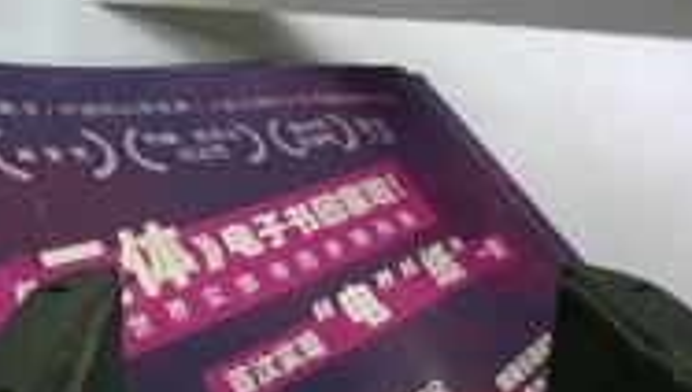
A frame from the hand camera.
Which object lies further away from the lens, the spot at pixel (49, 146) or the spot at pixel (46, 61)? The spot at pixel (46, 61)
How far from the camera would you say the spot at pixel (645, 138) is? About 38.7 cm
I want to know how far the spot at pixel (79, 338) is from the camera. About 8.0 cm
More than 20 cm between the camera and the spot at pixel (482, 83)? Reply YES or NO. YES
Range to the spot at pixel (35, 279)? About 14.3 cm
